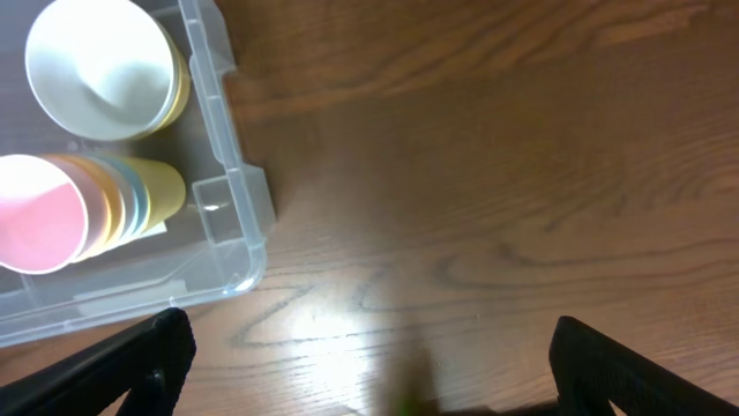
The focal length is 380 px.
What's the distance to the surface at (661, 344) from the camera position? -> 424 mm.
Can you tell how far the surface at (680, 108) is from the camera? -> 387 mm.
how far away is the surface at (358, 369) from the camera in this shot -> 426 mm.
